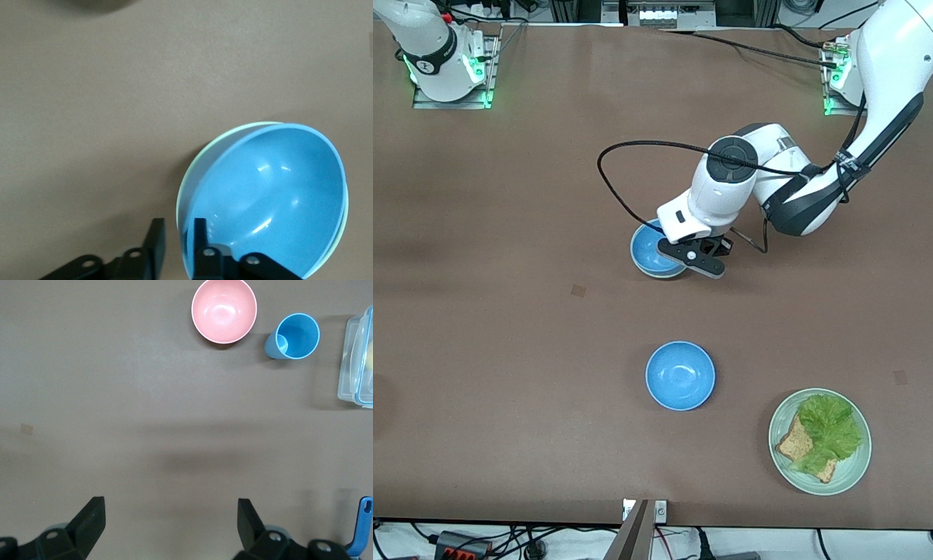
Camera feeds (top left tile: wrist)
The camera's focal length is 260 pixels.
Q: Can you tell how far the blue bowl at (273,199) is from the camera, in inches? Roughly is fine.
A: Approximately 9 inches.
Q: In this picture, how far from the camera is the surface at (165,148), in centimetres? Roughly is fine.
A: Estimated at 24 centimetres.
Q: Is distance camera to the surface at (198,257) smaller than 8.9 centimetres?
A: no
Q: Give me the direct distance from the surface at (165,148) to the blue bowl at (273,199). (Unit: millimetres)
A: approx 107 millimetres
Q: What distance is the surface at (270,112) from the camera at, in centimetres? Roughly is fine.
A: It's roughly 24 centimetres from the lens.
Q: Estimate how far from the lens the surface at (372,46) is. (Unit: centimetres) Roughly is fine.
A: The surface at (372,46) sits about 24 centimetres away.
